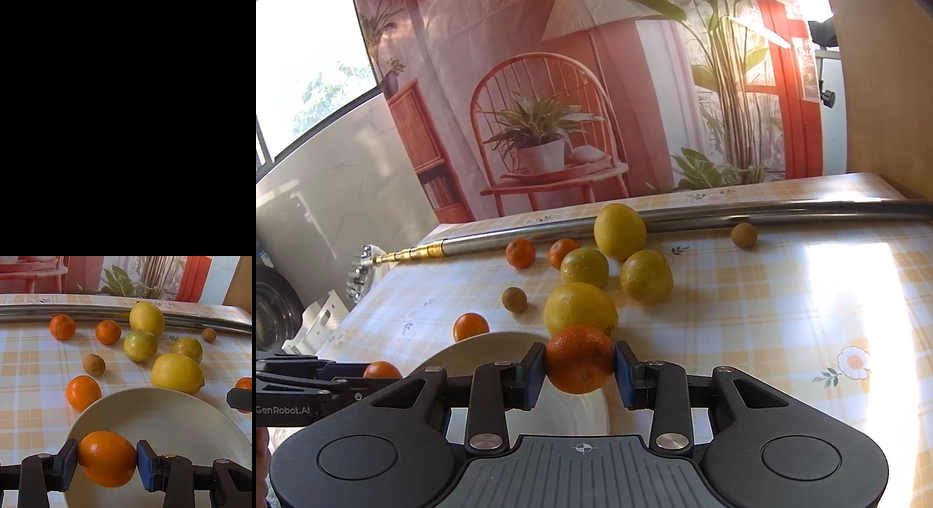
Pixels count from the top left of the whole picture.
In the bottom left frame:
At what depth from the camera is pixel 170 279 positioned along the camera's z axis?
2.603ft

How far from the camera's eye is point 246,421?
11.85 inches

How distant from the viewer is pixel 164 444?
242 millimetres

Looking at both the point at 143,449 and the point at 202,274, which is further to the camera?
the point at 202,274

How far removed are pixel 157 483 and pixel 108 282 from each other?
2.540ft

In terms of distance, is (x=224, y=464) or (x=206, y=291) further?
(x=206, y=291)

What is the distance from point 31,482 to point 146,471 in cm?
5.4

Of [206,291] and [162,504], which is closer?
[162,504]

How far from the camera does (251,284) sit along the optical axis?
65.4 cm

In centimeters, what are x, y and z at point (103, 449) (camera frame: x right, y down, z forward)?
(-1.2, 3.6, 13.0)

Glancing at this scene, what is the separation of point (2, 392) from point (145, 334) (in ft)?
0.64

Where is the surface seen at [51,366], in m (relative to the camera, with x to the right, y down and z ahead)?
(-0.093, -0.019, 0.296)

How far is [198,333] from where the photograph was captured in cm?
45.3

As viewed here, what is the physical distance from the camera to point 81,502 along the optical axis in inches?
6.45

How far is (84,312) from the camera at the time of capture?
1.223ft

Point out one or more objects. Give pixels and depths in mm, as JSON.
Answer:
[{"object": "long metal telescopic pole", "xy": [45, 314], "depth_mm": 356}, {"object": "cream plate", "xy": [175, 427], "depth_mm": 259}, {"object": "mandarin", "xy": [106, 458], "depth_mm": 127}, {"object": "large lemon", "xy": [177, 373], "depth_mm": 272}]

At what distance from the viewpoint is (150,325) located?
358mm

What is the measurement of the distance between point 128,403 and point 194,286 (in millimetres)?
725
